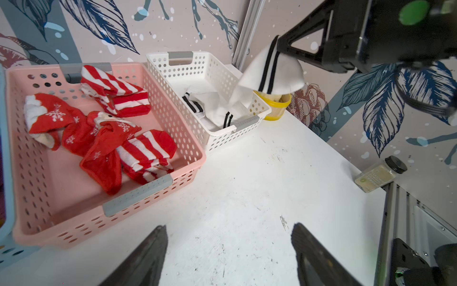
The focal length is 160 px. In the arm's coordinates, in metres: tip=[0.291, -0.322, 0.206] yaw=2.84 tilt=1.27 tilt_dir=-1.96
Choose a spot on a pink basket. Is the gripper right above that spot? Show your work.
Pink basket: at (65, 210)
Going straight down, the gripper lands at: (187, 277)
Gap right in the image ~ -0.187 m
Gap up in the image ~ 0.064 m
Image right, in the arm's axes = (cos(yaw), sin(yaw)) = (cos(2.84), sin(2.84)) = (-0.955, 0.297)
Image up, in the arm's axes = (-sin(yaw), cos(yaw)) = (-0.297, -0.955)
Move = gap right * image right + gap up * image up = -0.187 * (-0.955, 0.297) + 0.064 * (-0.297, -0.955) = (0.160, -0.117) m
New position = tip + move = (0.291, -0.322) + (0.160, -0.117) = (0.451, -0.439) m
Distance to move = sqrt(0.160**2 + (-0.117)**2) = 0.198 m
Lined up (within 0.02 m)? 0.198 >= 0.02, so no
